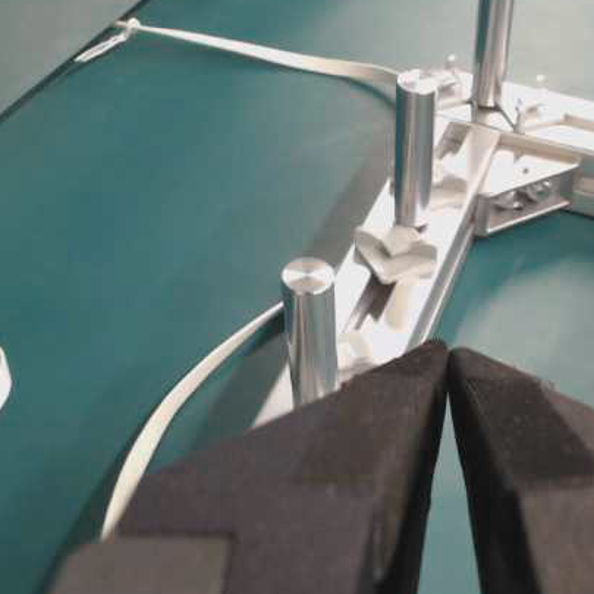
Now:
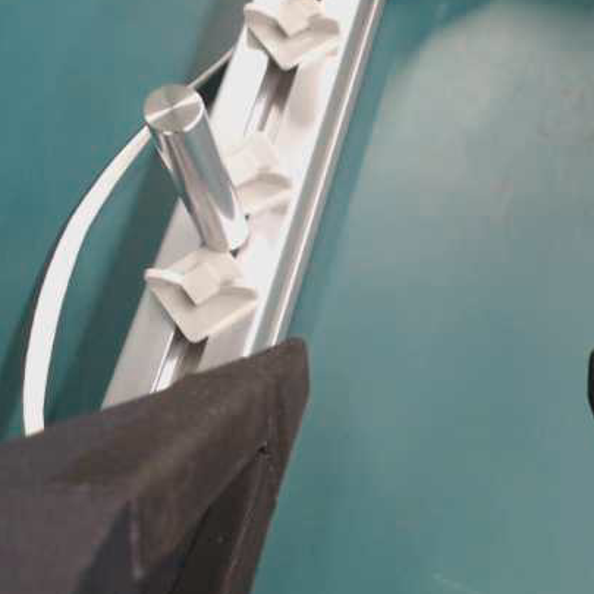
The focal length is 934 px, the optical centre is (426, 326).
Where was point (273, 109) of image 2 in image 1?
[368, 317]
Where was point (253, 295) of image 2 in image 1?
hidden
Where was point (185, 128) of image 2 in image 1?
[315, 292]
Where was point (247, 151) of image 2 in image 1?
[345, 345]
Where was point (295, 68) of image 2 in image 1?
[394, 283]
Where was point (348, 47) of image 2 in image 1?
[439, 275]
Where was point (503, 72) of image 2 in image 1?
[571, 316]
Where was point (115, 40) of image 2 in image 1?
[227, 256]
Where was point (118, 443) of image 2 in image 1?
on the gripper
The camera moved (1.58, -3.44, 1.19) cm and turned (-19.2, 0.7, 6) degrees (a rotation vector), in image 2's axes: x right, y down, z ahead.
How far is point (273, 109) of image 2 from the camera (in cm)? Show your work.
Match in image 1: (368, 317)
Lens distortion: small
Without the rotation = (368, 317) rotated by (19.2, -0.7, -6) degrees = (335, -2)
Disparity in y = -2 - 109 = -111 px
Pixels from centre = -2 - 326 = -328 px
Depth = (focal length * move down - pixels from centre * move ahead) / disparity = (934 * (-3.44) - (-328) * 1.19) / (-111) = (-3212.96 - (-390.32)) / (-111) = -2822.64 / (-111) = 25.4 cm
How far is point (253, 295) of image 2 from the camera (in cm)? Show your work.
Match in image 1: hidden, so can't triangulate
Estimated depth: about 22.0 cm
